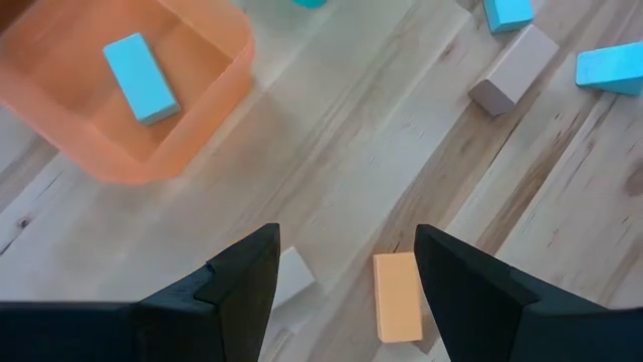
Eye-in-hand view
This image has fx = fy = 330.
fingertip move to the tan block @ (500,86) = right: 120 mm, up: 41 mm, forward: 153 mm
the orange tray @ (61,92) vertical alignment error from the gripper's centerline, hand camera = up: 38 mm
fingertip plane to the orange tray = 154 mm
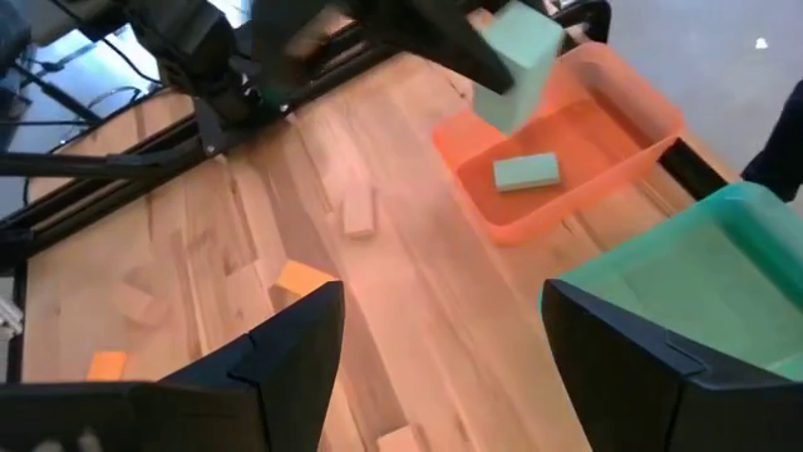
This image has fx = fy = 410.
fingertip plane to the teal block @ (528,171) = 305 mm
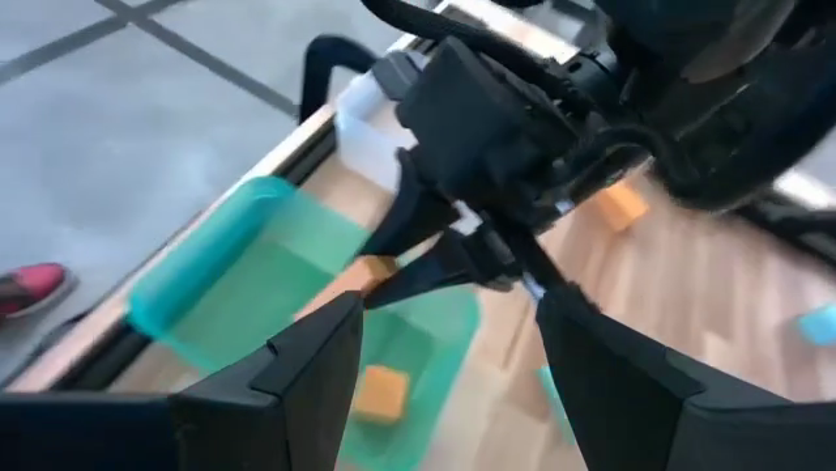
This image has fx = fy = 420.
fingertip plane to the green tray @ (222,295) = 178 mm
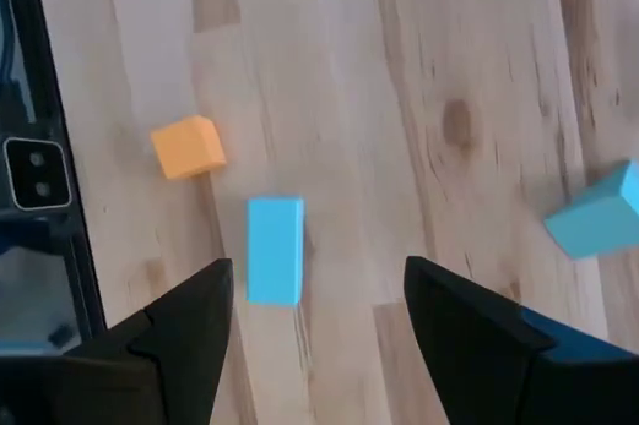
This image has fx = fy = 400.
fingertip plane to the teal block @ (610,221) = 97 mm
